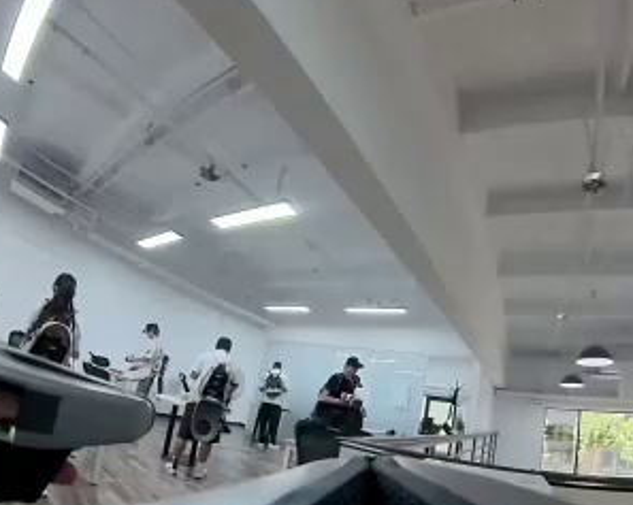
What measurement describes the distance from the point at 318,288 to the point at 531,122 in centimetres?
487.5

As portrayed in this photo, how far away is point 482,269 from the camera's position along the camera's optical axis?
3.447 meters

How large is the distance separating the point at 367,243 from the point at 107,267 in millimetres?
4265

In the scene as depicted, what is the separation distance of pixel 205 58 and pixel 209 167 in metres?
0.940

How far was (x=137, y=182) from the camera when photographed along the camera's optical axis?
4.593 metres

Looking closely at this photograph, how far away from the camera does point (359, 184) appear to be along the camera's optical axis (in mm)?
1529

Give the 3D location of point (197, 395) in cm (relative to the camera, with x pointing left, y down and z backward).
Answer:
(130.6, 146.3, -316.5)

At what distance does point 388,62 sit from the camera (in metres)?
1.603

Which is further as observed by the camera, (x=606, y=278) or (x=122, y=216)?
(x=122, y=216)

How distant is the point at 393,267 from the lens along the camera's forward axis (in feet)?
17.542

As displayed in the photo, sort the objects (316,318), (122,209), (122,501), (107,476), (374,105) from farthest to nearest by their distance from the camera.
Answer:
(316,318)
(122,209)
(107,476)
(122,501)
(374,105)

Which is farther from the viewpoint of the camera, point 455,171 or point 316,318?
point 316,318

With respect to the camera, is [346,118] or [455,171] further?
[455,171]

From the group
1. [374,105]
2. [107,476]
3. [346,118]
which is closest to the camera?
[346,118]

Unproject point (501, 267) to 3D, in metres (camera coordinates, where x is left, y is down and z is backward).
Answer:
(-2.649, 0.159, -4.130)

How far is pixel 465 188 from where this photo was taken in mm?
2869

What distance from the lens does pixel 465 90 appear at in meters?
2.396

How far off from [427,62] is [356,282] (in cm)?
442.4

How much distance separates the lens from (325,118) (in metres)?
1.233

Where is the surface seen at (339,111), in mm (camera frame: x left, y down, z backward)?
(-79, -550, -1230)

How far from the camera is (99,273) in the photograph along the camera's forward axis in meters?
4.921

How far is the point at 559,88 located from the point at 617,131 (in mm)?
657

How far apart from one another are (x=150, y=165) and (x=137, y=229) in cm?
175.6
